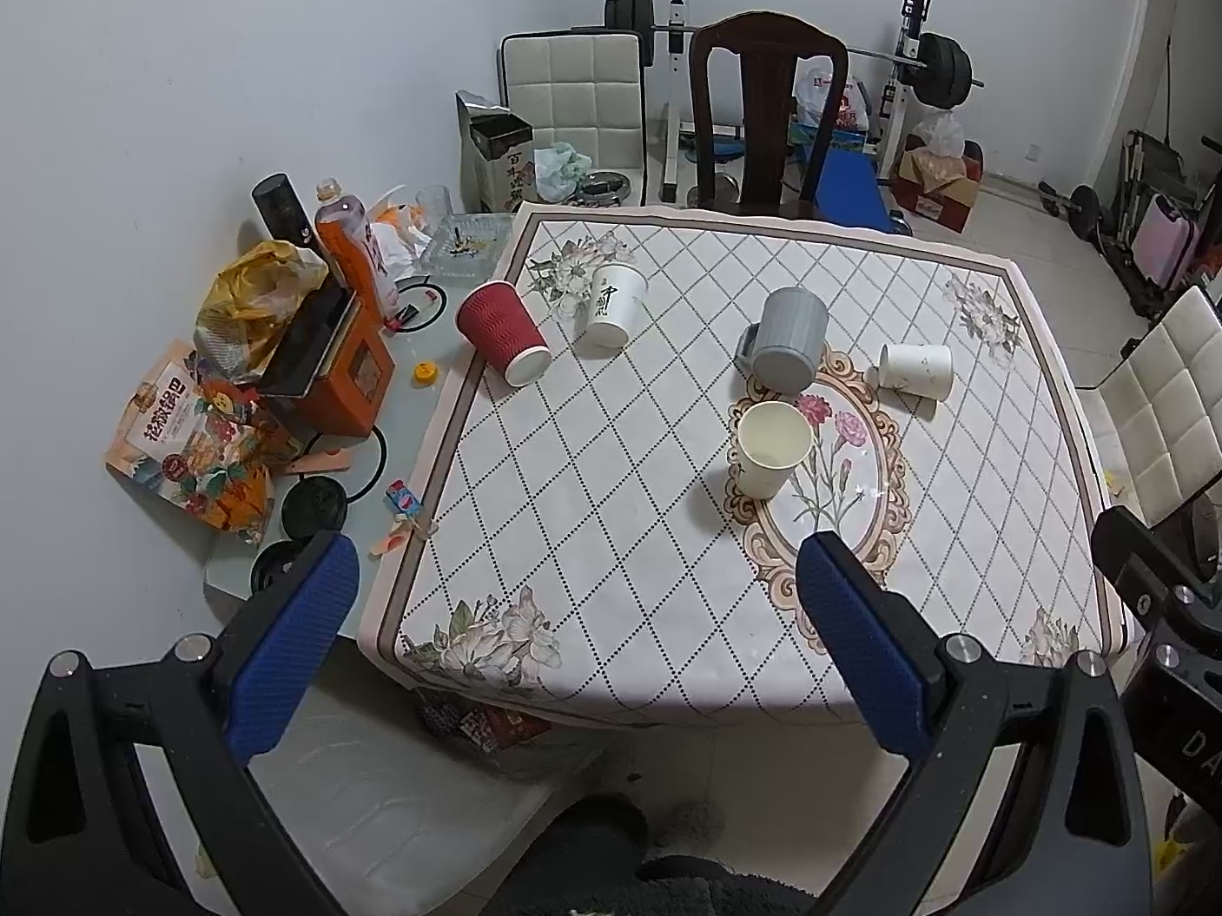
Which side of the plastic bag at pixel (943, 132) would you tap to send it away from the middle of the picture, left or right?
left

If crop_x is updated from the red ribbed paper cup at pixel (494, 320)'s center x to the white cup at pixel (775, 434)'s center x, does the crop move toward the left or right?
right

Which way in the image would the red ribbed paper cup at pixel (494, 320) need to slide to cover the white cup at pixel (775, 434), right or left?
right

